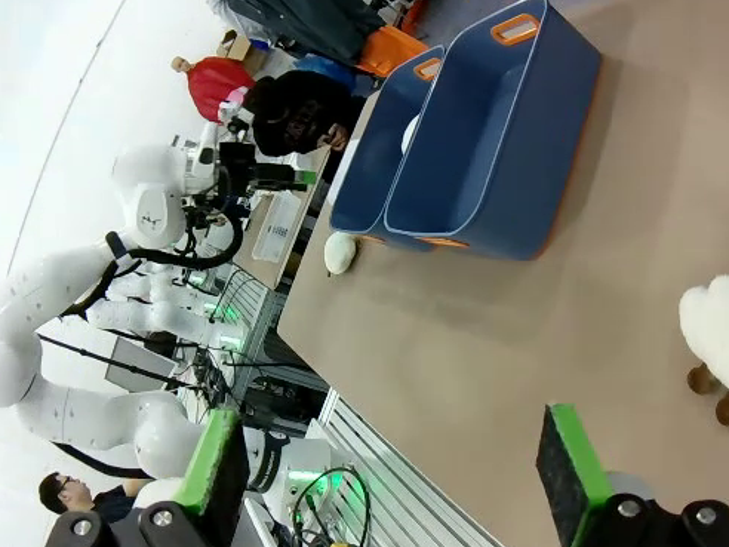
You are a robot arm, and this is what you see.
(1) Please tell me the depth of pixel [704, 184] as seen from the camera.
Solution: 357 mm
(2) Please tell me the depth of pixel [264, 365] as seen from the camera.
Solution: 2132 mm
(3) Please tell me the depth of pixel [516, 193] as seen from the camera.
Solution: 478 mm
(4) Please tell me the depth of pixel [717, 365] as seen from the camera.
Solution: 282 mm
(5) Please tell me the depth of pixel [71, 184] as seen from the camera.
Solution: 3989 mm
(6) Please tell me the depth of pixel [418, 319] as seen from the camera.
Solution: 680 mm
